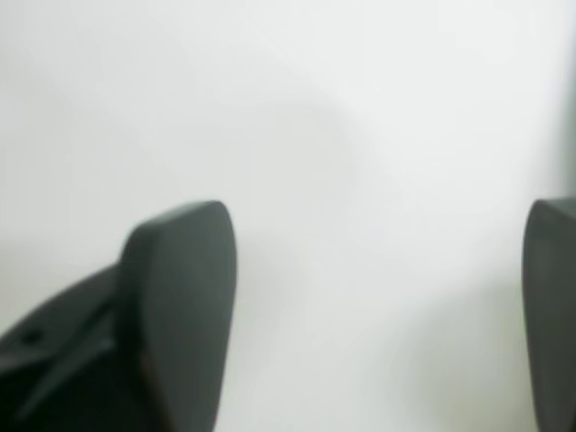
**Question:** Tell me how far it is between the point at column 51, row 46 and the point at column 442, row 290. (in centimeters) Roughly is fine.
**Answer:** 14 centimeters.

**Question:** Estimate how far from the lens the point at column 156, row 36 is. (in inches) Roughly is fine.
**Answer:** 8 inches.

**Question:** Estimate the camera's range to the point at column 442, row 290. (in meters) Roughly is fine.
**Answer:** 0.17 meters.

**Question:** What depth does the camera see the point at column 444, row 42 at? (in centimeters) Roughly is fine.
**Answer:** 17 centimeters.

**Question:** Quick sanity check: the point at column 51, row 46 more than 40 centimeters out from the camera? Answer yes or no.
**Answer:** No.

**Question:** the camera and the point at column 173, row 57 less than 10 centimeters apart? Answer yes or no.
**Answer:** No.

